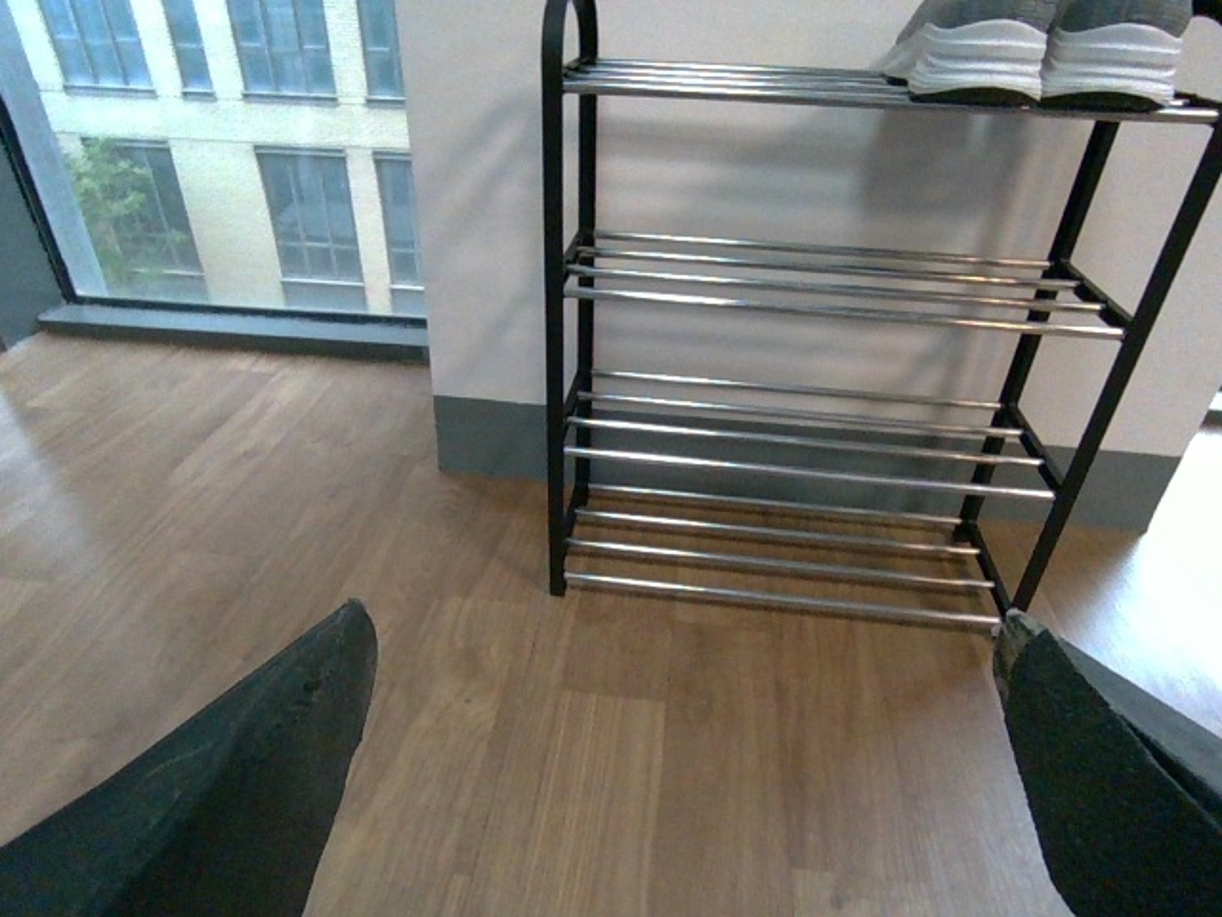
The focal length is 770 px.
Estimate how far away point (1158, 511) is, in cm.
101.0
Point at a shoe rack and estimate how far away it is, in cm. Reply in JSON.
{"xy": [613, 533], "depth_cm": 94.5}
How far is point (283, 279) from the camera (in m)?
1.50
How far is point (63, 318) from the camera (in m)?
1.45
